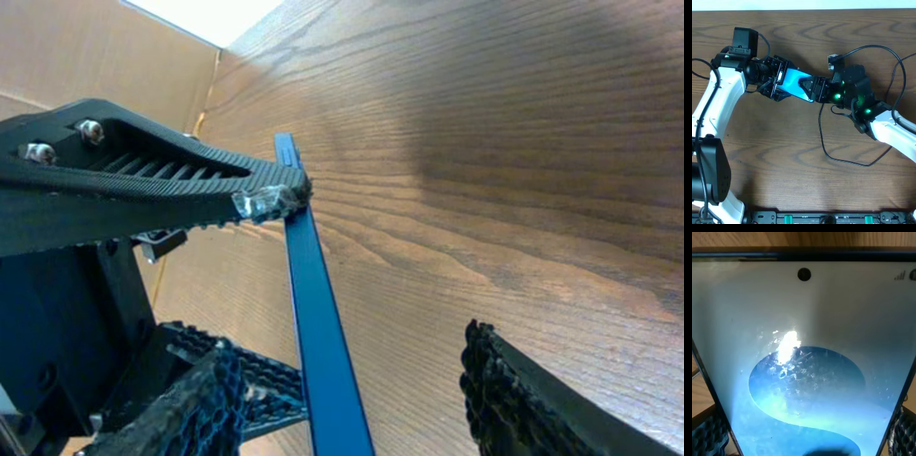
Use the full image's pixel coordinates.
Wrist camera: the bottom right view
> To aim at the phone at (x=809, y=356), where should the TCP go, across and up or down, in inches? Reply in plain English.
To face the phone at (x=809, y=356) head-on, the hand should translate 0.0 inches right and 1.5 inches up.
